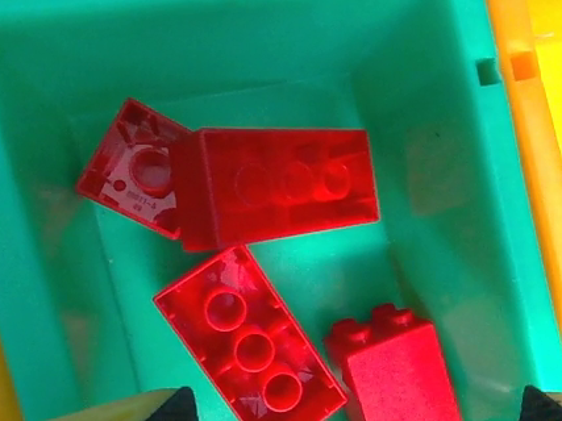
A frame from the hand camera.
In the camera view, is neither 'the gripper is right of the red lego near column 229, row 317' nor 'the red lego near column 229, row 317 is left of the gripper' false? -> yes
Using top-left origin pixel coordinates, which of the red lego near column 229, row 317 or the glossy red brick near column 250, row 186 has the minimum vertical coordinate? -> the glossy red brick
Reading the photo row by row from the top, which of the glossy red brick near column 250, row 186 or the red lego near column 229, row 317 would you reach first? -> the glossy red brick
